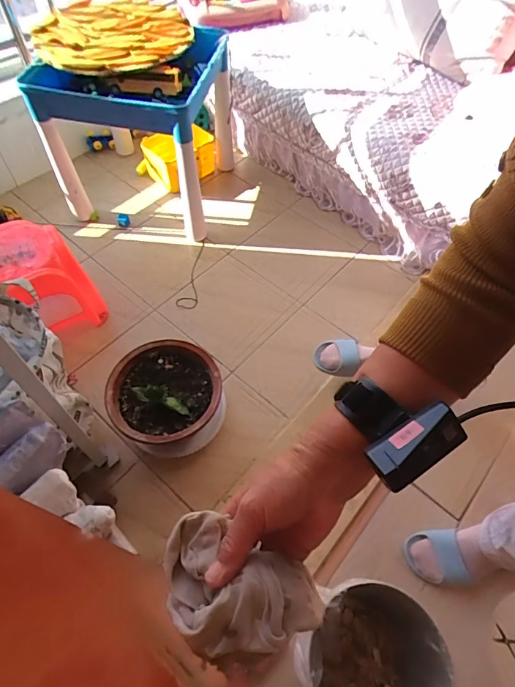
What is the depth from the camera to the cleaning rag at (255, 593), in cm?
30.5
